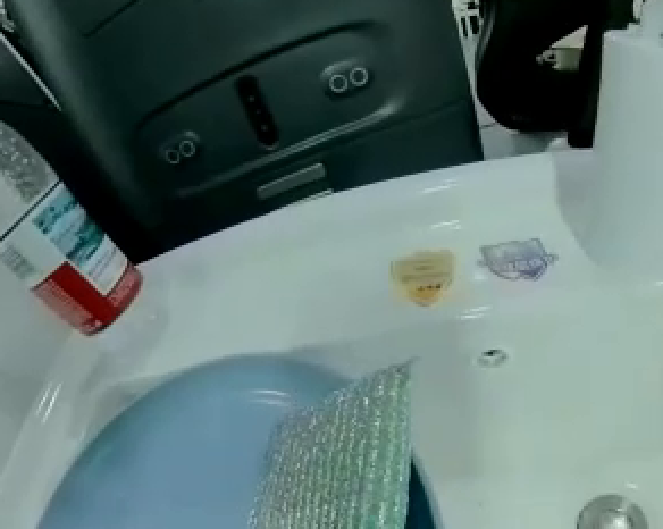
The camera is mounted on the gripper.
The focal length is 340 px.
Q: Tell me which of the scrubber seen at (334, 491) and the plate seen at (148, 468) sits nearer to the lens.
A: The scrubber
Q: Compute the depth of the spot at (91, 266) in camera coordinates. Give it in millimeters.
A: 207 millimeters
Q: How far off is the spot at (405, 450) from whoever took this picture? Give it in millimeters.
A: 100 millimeters
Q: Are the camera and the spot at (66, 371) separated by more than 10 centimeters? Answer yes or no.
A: Yes
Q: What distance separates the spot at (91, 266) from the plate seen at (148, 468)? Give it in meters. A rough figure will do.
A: 0.13 meters
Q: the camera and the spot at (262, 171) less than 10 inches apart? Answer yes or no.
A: No
